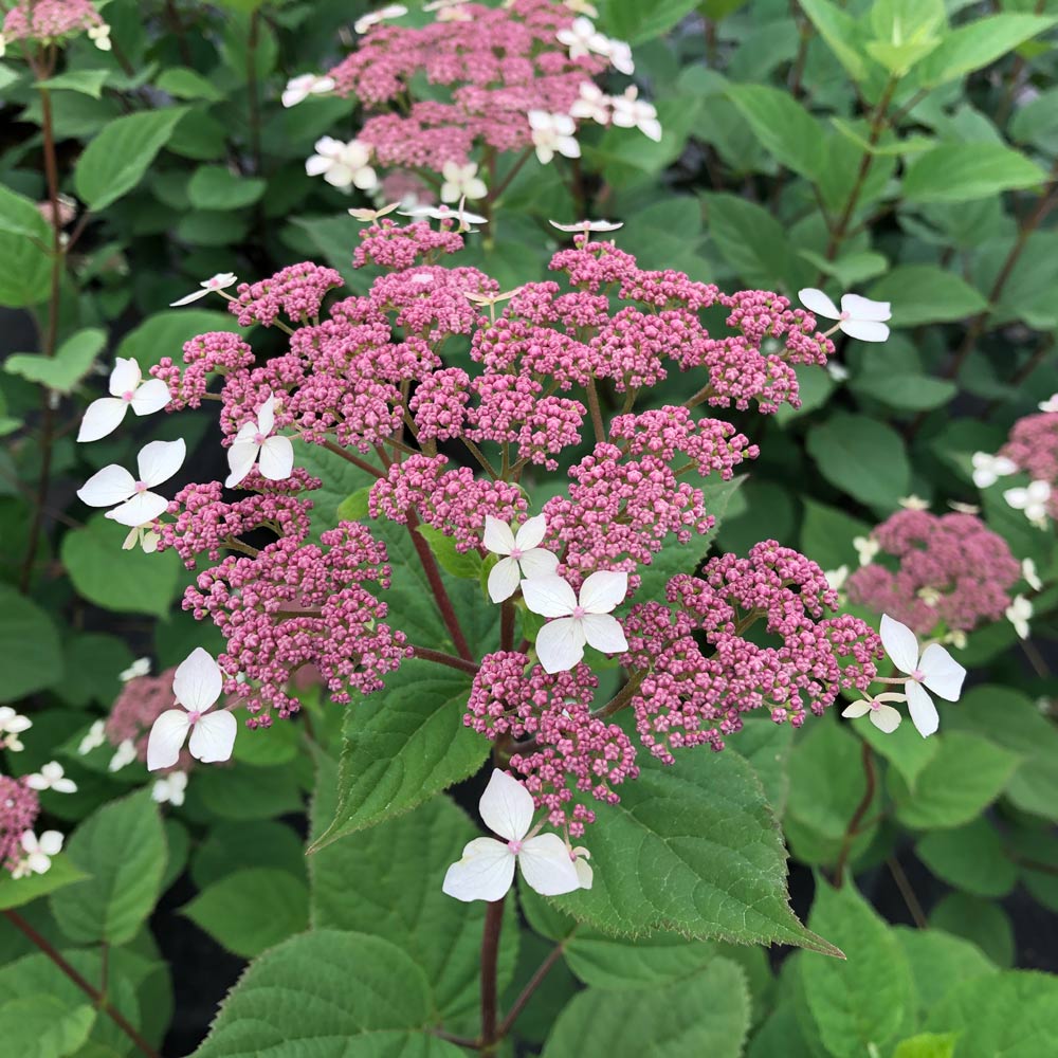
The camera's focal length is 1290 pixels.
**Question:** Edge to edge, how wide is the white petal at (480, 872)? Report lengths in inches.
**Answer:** 0.5 inches

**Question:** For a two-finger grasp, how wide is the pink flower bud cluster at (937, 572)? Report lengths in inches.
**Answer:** 2.9 inches

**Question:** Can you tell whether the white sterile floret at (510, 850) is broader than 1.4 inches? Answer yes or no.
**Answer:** No

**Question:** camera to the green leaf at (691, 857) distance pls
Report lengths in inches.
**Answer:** 10.4 inches

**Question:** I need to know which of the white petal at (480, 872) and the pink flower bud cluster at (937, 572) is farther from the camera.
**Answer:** The pink flower bud cluster

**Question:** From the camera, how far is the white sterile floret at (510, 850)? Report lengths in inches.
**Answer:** 9.9 inches

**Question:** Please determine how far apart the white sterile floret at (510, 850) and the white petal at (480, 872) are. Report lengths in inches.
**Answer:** 0.3 inches

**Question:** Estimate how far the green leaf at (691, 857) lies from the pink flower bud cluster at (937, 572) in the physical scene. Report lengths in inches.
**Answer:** 7.5 inches

